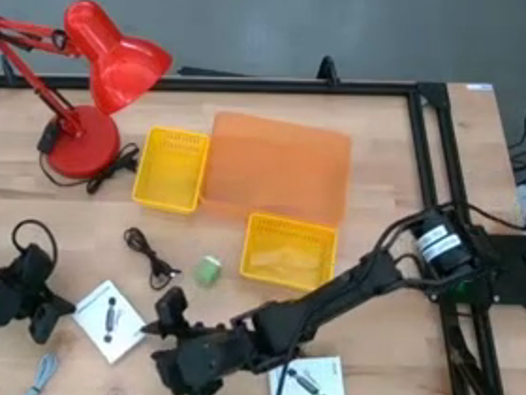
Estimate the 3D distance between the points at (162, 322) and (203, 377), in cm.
13.0
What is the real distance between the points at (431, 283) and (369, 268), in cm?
7.0
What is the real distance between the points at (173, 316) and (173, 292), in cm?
3.7
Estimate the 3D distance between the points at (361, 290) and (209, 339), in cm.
21.1
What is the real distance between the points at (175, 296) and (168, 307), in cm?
2.4
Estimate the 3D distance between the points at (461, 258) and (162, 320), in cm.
42.0
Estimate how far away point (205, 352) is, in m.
0.785
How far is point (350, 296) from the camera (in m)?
0.727
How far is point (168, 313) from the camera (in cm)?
88.0
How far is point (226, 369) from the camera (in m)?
0.788
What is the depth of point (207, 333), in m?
0.886
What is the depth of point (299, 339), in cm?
77.9
